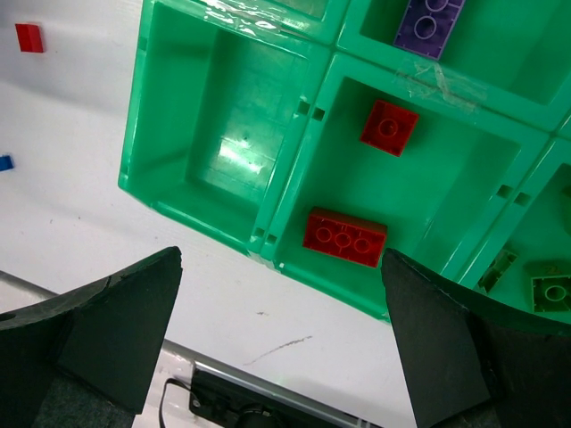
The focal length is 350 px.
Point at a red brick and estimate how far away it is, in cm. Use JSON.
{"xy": [28, 37], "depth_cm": 32.1}
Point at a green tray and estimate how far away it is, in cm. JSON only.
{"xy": [292, 170], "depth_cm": 22.0}
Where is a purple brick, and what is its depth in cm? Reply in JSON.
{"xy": [430, 22], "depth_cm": 21.7}
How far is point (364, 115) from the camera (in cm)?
26.6
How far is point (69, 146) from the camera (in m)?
0.365
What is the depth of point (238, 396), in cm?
41.3
